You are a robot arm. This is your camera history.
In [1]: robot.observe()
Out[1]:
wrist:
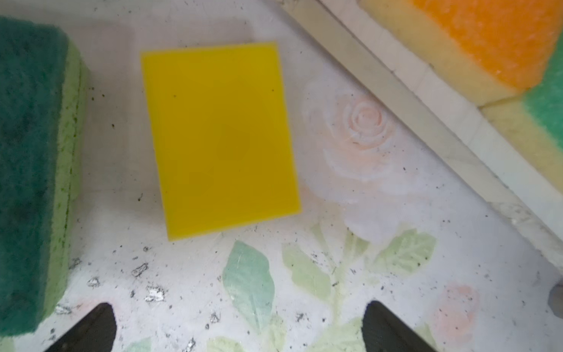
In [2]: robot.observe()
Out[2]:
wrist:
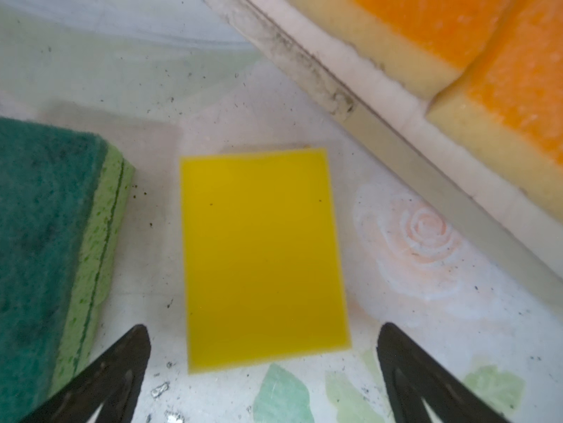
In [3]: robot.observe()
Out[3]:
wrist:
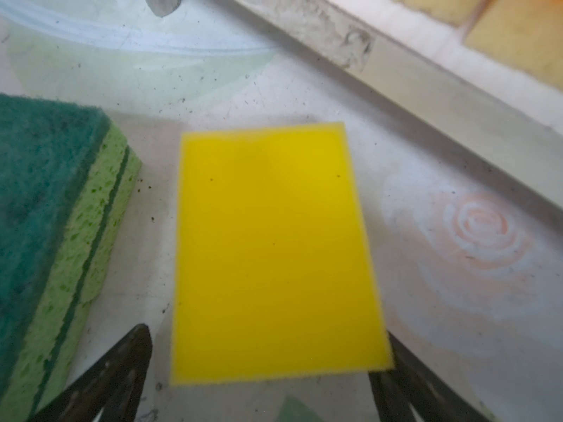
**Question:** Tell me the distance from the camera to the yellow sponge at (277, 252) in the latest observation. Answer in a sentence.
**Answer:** The z-distance from the camera to the yellow sponge at (277, 252) in the latest observation is 3.3 in.

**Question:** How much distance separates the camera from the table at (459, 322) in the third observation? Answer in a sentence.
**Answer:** Seen from the camera, the table at (459, 322) in the third observation lies at a depth of 4.5 in.

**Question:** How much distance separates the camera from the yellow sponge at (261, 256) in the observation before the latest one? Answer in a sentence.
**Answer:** The image puts the yellow sponge at (261, 256) in the observation before the latest one at a depth of 4.1 in.

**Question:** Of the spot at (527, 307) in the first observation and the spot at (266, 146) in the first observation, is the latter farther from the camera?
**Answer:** no

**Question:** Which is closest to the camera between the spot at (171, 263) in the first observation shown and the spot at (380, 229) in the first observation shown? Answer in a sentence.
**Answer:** Weighing the spot at (171, 263) in the first observation shown against the spot at (380, 229) in the first observation shown for camera distance, the nearer is the spot at (171, 263) in the first observation shown.

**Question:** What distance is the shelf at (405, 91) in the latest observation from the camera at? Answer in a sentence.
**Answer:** The camera sees the shelf at (405, 91) in the latest observation at a depth of 3.0 in.

